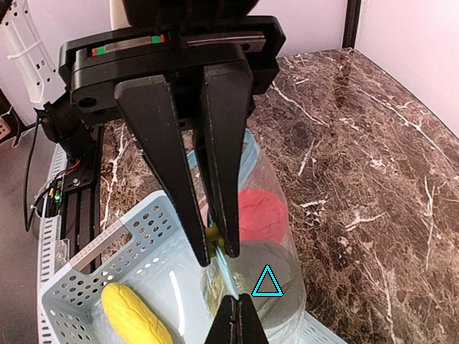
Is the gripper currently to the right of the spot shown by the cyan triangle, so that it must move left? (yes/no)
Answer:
No
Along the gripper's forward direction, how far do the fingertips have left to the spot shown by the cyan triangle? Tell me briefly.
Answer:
3.1 cm along the approach axis.
